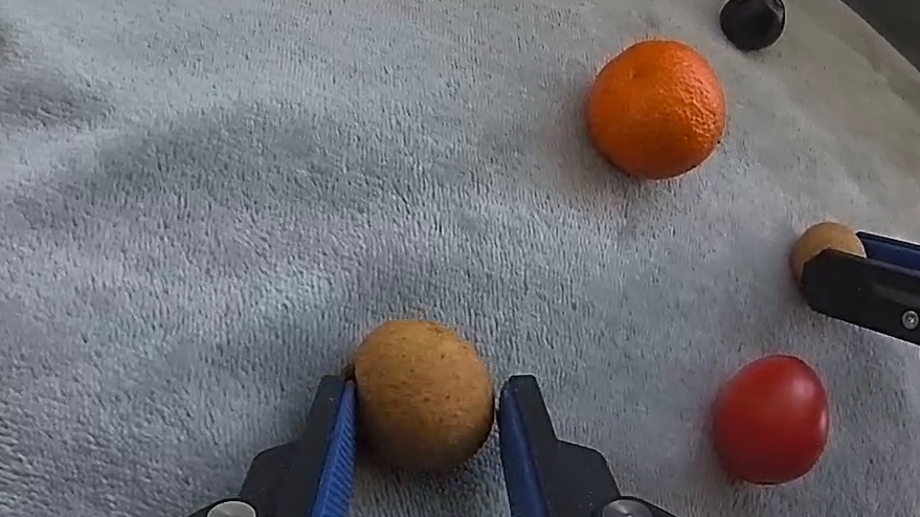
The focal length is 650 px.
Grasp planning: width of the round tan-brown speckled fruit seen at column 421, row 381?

0.025 meters.

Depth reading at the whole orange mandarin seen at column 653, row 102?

0.148 meters.

